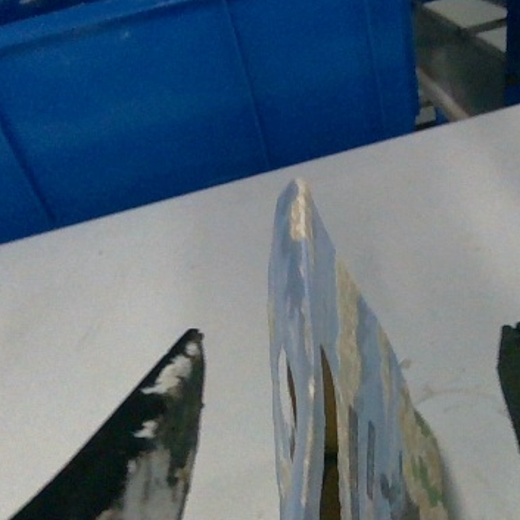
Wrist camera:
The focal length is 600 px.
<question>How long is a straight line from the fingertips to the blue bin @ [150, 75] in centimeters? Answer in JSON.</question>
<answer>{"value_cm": 39.0}</answer>
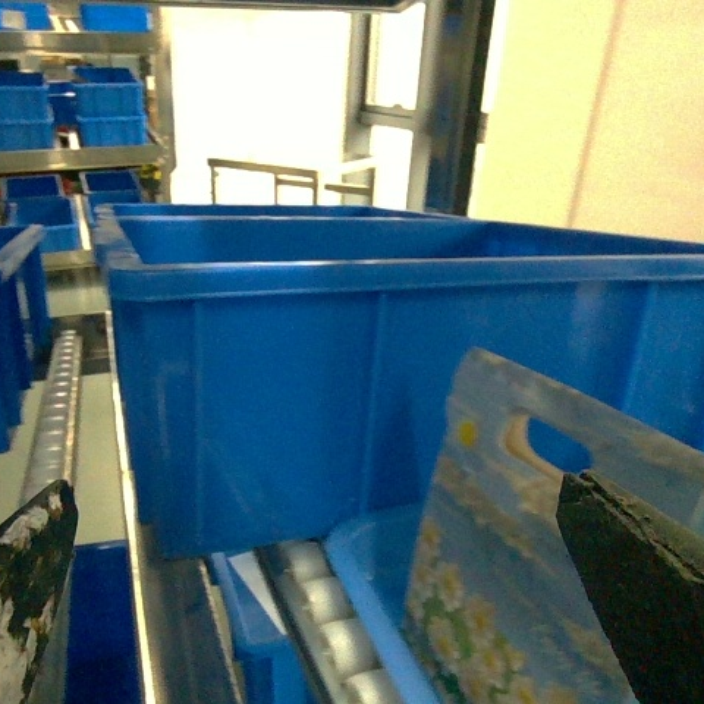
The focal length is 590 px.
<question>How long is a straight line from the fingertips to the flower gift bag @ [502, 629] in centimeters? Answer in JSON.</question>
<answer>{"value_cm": 17.7}</answer>
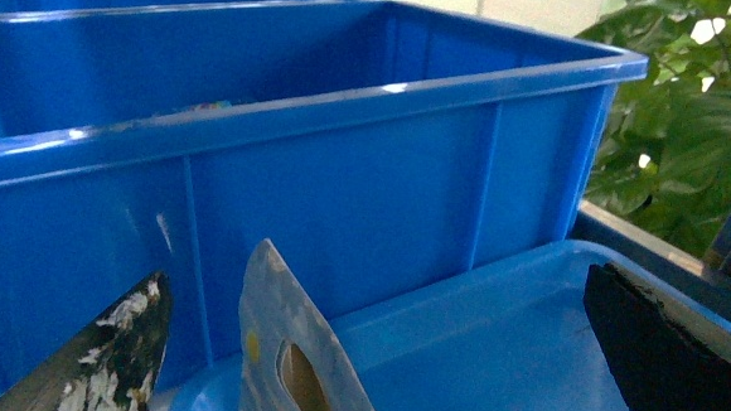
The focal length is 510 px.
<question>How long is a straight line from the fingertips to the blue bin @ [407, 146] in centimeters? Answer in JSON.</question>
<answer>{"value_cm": 20.9}</answer>
